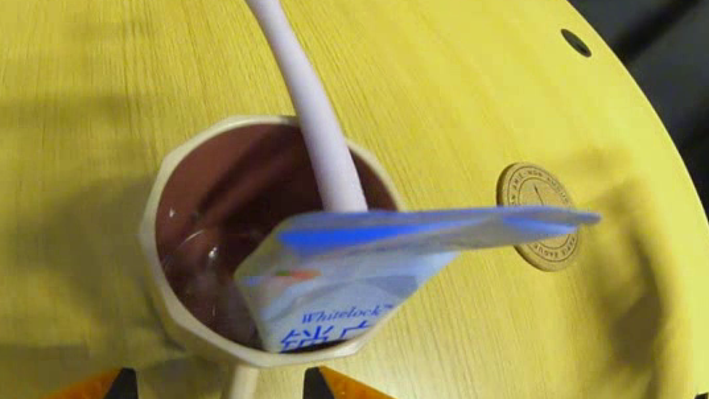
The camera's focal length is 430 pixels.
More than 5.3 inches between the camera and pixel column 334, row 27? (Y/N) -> Y.
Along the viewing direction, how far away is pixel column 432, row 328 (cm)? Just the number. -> 24.9
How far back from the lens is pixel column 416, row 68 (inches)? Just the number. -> 13.3
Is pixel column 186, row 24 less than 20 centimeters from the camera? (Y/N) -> N.
